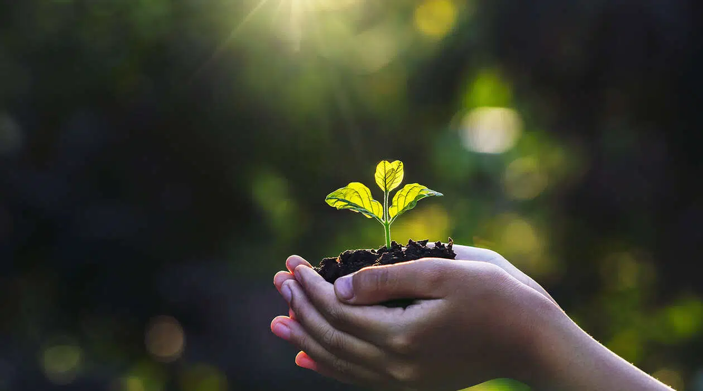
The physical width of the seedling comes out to 0.06 meters.
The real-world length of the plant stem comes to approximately 0.03 meters.
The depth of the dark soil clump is 0.38 meters.
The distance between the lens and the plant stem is 0.41 meters.
